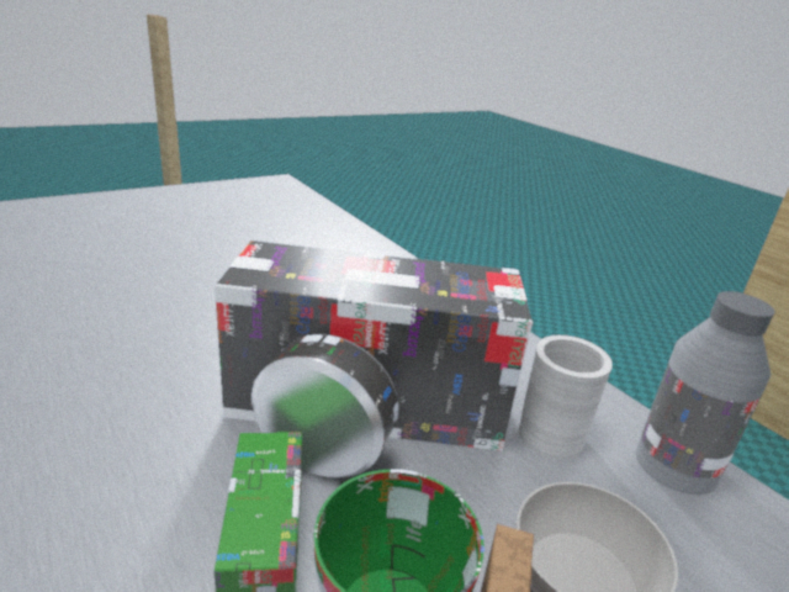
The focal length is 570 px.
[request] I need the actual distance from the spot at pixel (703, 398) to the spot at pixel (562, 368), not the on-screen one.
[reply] 4 inches
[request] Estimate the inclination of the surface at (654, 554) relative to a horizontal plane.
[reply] 75°
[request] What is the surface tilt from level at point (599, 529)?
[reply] 60°
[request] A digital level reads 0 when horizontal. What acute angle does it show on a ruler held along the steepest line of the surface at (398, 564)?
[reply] 67°
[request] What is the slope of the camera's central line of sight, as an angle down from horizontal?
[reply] 28°
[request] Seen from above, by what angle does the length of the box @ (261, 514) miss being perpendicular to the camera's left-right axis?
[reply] 9°
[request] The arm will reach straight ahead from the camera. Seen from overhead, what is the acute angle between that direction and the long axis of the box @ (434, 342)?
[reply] 88°
